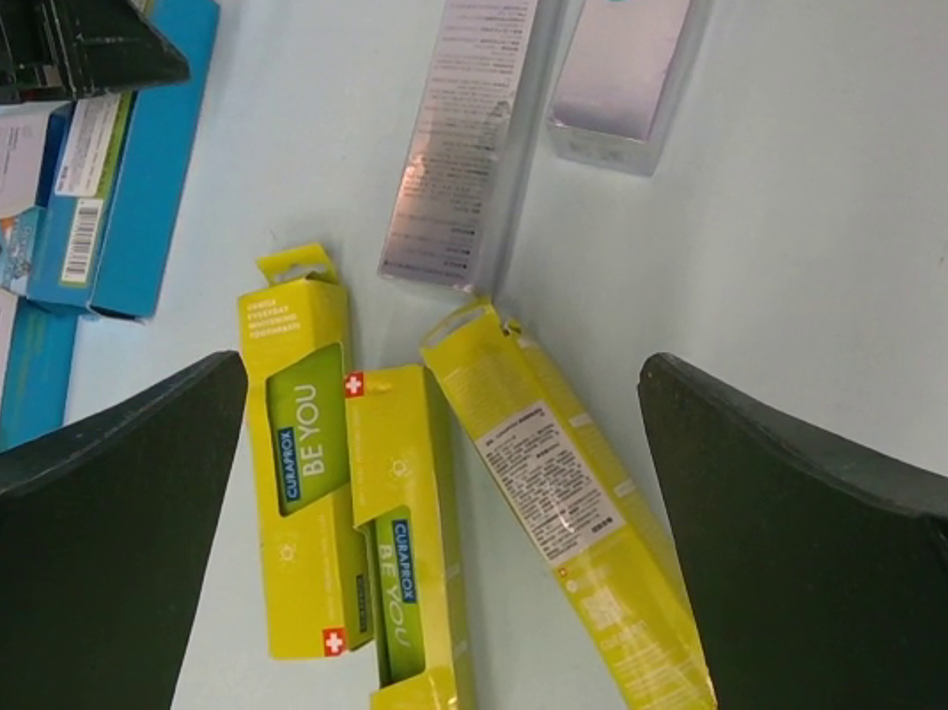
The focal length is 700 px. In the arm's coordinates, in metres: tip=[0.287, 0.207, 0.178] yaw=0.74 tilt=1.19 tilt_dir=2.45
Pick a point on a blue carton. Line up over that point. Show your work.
Blue carton: pixel (105, 239)
Going straight down, the gripper lands at: (556, 417)
Offset right in the image: about -0.219 m
Offset up in the image: about 0.093 m
Image right, in the arm's axes = (cos(yaw), sin(yaw)) = (cos(0.74), sin(0.74)) = (0.738, 0.674)
Image up, in the arm's axes = (-sin(yaw), cos(yaw)) = (-0.674, 0.738)
Move = offset right * image right + offset up * image up = -0.219 * (0.738, 0.674) + 0.093 * (-0.674, 0.738) = (-0.224, -0.079) m
New position = tip + move = (0.287, 0.207) + (-0.224, -0.079) = (0.063, 0.128) m
Length of the move = sqrt((-0.224)^2 + (-0.079)^2) = 0.238 m
Lined up before moving (within 0.02 m)? 0.238 >= 0.02, so no
